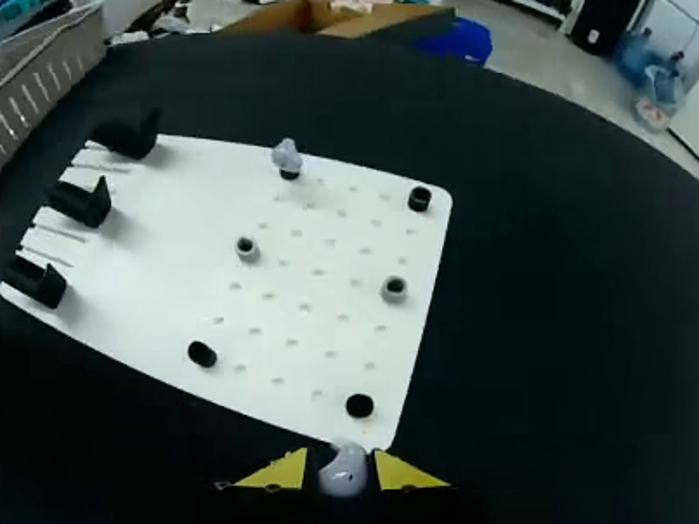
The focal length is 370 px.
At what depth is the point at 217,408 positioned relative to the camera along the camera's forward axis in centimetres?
16.4

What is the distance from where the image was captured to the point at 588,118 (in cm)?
29.2

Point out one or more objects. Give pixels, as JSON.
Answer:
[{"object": "small pale earbud", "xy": [339, 465]}]

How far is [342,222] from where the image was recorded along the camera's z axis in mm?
206

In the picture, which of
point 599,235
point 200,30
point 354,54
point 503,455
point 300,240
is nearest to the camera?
point 503,455

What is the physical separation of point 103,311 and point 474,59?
127.2 cm

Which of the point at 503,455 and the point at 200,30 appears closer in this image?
the point at 503,455

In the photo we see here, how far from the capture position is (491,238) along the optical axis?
0.213 meters

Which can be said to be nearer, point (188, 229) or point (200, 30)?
point (188, 229)

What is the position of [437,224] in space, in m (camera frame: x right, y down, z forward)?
(0.051, -0.022, 0.208)

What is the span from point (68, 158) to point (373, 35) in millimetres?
392

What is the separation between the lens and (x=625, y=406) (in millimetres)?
164

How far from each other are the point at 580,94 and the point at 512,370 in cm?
217.9

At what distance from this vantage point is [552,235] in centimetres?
21.8

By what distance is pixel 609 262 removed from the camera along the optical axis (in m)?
0.211

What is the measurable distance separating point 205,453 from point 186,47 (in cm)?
40.1

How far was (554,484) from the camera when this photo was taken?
0.145 meters

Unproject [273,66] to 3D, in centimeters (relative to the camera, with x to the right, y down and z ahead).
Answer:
(-6.8, -18.2, 29.9)
